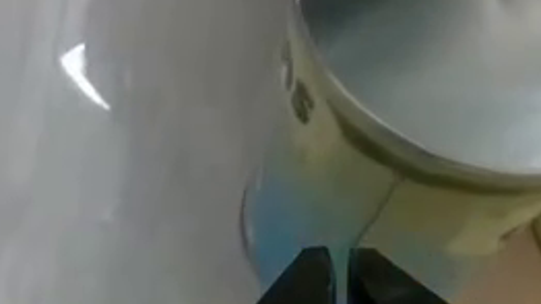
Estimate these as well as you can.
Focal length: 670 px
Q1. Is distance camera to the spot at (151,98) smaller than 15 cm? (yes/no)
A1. no

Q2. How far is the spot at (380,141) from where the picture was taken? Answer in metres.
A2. Somewhere near 0.113 m.

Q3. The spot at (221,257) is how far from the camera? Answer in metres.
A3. 0.244 m from the camera.

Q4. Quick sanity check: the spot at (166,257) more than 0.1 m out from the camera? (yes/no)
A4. yes

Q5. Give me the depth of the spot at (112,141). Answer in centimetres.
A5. 26.3 cm or so.

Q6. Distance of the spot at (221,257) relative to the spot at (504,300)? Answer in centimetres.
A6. Around 9.8 cm.

